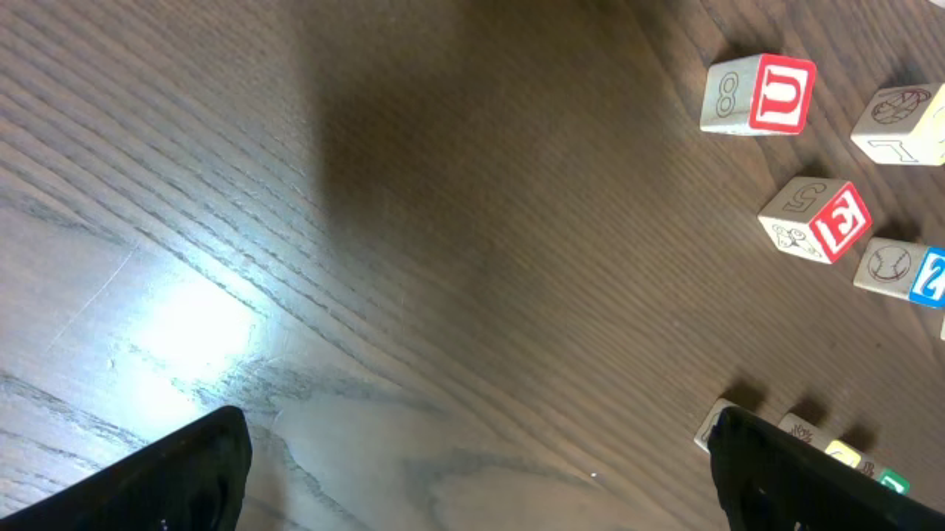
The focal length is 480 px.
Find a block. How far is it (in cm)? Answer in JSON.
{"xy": [759, 86], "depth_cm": 20.0}
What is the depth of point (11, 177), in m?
0.165
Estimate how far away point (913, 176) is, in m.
0.275
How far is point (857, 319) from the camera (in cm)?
29.1
